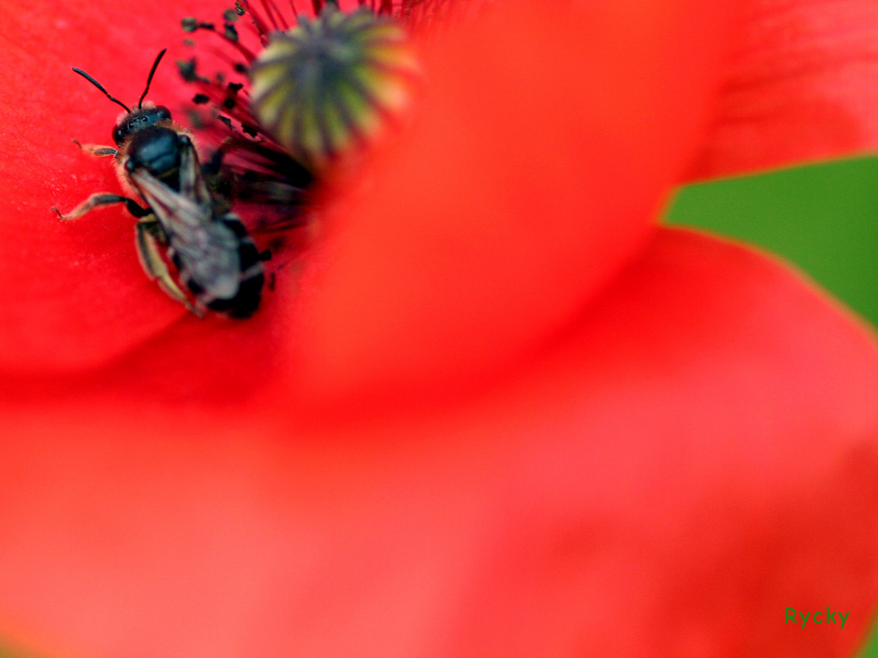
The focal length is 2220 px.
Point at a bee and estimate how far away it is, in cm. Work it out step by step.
Pixel: (176, 211)
Edge pixels: (75, 67), (239, 318)
Apparent span = √((239 − 75)² + (318 − 67)²) = 300 px
Actual span ≈ 1.2 cm
Distance from the camera = focal length × actual span ÷ apparent span = 2220 × 1.2 ÷ 300 = 8.9 cm
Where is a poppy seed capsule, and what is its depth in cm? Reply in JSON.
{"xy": [330, 81], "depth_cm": 8.8}
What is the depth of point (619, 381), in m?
0.075
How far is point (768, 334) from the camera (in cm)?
7.8
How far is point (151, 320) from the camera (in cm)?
9.2
